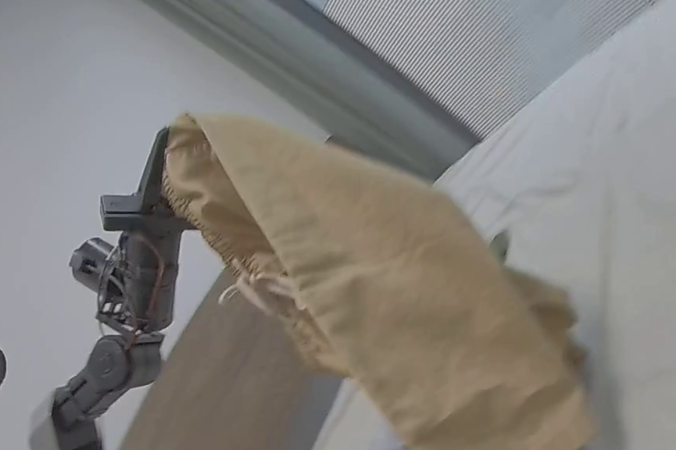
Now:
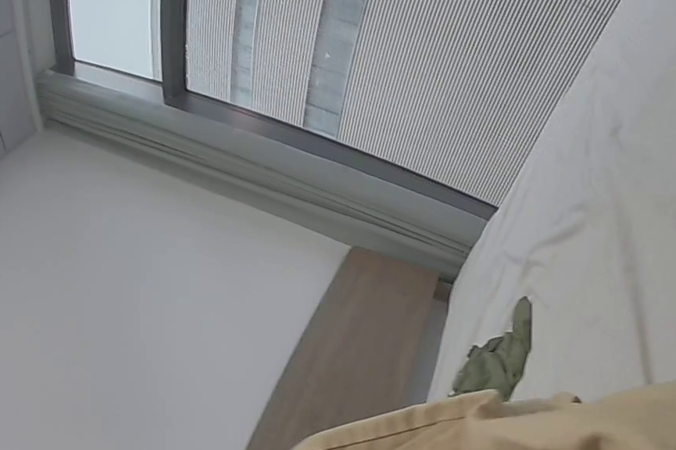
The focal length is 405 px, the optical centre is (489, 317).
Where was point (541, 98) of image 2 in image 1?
[555, 49]
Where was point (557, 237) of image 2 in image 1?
[546, 189]
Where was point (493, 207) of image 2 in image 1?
[475, 135]
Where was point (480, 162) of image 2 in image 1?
[478, 88]
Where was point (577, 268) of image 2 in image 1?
[560, 222]
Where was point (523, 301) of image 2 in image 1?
[502, 235]
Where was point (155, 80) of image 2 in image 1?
out of view
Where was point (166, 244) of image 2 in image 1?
[148, 88]
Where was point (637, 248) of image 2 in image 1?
[614, 225]
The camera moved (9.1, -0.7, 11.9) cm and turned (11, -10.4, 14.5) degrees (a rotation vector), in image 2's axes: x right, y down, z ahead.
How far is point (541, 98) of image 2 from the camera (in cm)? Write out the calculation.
In image 1: (555, 49)
Lens distortion: too large to triangulate
Estimated depth ≈ 141.4 cm
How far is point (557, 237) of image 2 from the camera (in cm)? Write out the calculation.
In image 1: (546, 189)
Lens distortion: small
Without the rotation = (546, 189) rotated by (-11, 10.4, -14.5) degrees = (594, 248)
Disparity in x = 594 - 557 = 37 px
Pixels from centre = 594 - 489 = 105 px
Depth = (focal length * move right - pixels from centre * move ahead) / disparity = (405 * 9.1 - 105 * 11.9) / 37 = (3685.5 - 1249.5) / 37 = 2436 / 37 = 65.8 cm
